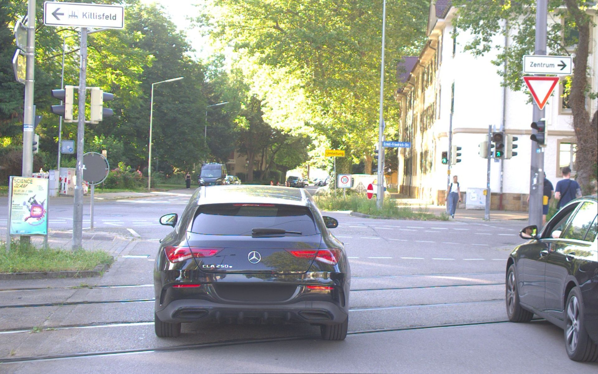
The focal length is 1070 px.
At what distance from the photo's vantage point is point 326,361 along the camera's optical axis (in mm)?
8968

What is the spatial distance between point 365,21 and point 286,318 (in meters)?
48.7

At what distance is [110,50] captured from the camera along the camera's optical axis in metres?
63.6

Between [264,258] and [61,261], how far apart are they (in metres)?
7.25

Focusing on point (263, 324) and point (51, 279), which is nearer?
point (263, 324)

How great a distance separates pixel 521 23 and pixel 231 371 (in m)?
35.4

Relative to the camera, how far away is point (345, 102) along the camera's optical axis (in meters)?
58.8

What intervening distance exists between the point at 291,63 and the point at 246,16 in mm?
6620

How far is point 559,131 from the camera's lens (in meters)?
50.8

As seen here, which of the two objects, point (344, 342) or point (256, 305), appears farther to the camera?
point (344, 342)

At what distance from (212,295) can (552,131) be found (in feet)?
144

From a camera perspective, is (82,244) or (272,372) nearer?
(272,372)

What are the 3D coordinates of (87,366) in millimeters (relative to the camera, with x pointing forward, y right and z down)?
(8511, -1668, 1448)

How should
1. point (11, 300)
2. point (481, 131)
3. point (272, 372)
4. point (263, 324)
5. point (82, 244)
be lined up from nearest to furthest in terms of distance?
point (272, 372) < point (263, 324) < point (11, 300) < point (82, 244) < point (481, 131)

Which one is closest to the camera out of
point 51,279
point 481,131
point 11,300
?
point 11,300

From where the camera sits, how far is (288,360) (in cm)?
884

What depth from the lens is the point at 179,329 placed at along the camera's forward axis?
29.9 ft

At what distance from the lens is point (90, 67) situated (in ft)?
214

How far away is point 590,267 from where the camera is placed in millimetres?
8863

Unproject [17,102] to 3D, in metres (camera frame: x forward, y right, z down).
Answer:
(51.88, -13.60, -3.89)

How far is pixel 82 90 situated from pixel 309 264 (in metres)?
51.9

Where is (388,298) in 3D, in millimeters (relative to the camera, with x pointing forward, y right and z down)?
(13683, 1169, 1471)

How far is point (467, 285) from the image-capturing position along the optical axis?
15.8 m
